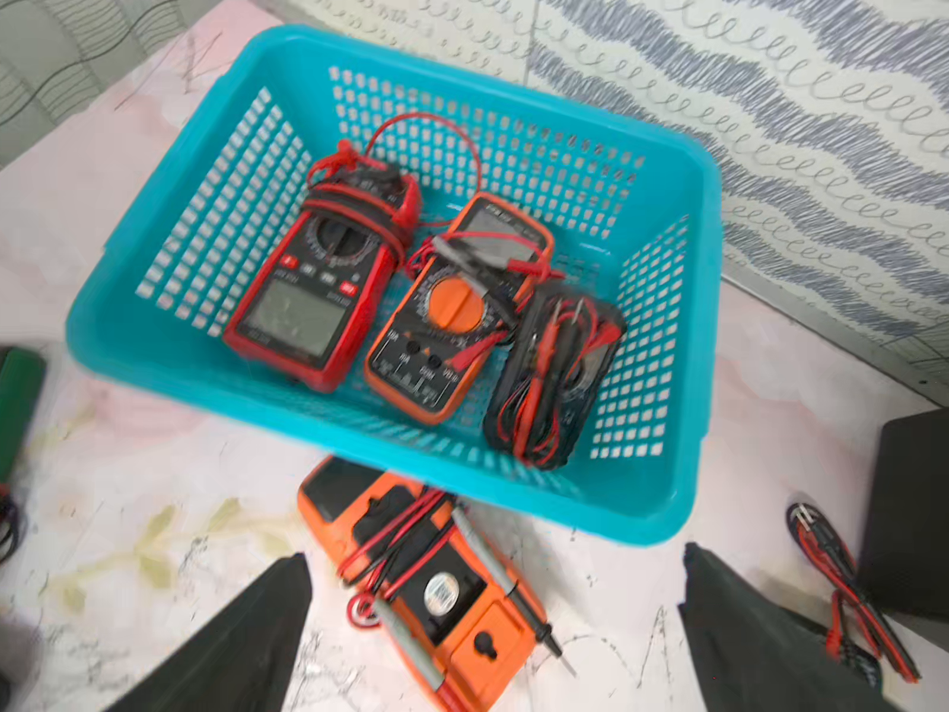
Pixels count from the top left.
Prompt: How much does the wrist need to advance for the fingertips to be even with the orange multimeter located at (429, 354)?
Response: About 7.7 inches.

Prompt: From the tips of the fingers, how far is it to the red multimeter located at (302, 320)?
Response: About 9.3 inches.

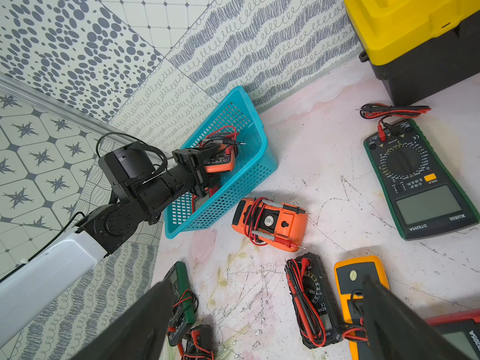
Prompt: How much does the wrist need to advance for the fingertips to be even with the small black multimeter located at (433, 209)?
Response: About 6.4 inches.

Prompt: From the tips of the fingers, how far is it to the yellow multimeter located at (351, 270)?
Response: About 9.9 inches.

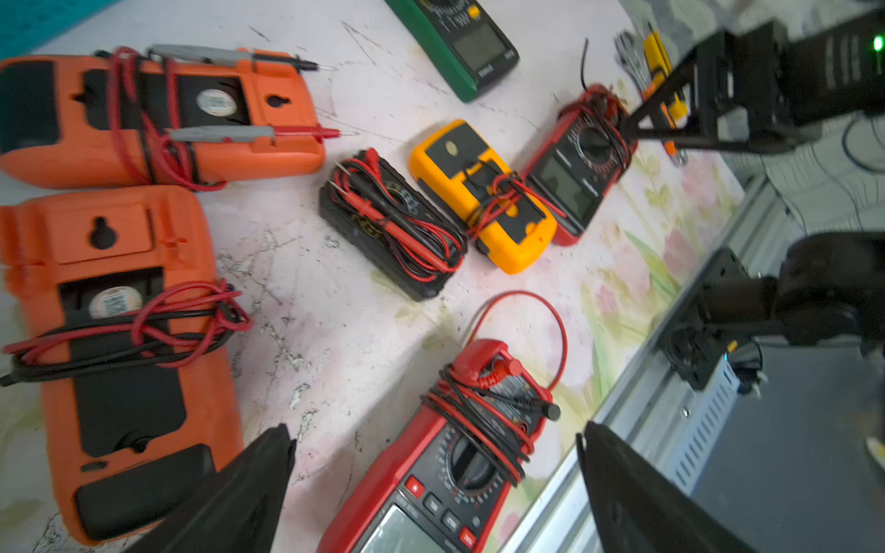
Prompt: How much does the wrist need to advance for the fingertips to be even with the red multimeter located at (425, 502)?
Response: About 1.8 inches.

Prompt: From the tips of the fingers, how far is it to the orange multimeter located at (143, 425)?
Response: About 6.6 inches.

